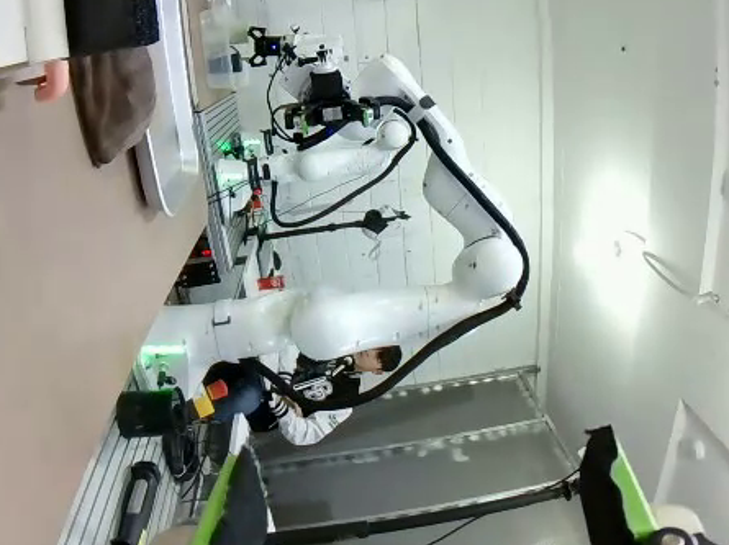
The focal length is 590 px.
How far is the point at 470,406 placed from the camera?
13.885 ft

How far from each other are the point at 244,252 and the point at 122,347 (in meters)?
1.83

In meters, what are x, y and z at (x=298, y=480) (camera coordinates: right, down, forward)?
(-0.426, 1.347, 3.686)

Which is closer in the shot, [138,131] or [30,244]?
[30,244]

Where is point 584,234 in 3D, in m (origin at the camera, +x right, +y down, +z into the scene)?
(1.303, -0.221, 3.371)

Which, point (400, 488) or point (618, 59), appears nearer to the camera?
point (618, 59)

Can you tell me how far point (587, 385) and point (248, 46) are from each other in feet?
9.16

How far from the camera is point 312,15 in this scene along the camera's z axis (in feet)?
11.14

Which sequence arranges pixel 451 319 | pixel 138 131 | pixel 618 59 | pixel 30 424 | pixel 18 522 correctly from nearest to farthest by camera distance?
pixel 18 522
pixel 30 424
pixel 138 131
pixel 451 319
pixel 618 59

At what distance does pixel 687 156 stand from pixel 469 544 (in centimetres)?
229.9

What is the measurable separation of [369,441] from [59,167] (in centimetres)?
373.4

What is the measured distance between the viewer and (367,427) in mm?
4133

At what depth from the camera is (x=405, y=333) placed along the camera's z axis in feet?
3.56

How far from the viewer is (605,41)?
8.919 ft

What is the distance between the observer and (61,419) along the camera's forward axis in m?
0.44

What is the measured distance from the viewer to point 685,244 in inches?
91.41

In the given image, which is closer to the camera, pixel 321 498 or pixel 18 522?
pixel 18 522

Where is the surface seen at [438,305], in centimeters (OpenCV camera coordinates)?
(13.6, 6.1, 109.3)

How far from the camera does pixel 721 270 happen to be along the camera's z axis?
6.830 feet

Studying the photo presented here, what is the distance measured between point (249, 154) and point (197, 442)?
138.1cm

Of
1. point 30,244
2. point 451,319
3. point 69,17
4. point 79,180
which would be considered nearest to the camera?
point 69,17

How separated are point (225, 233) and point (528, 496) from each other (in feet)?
5.35

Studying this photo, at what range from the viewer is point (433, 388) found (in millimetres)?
4458
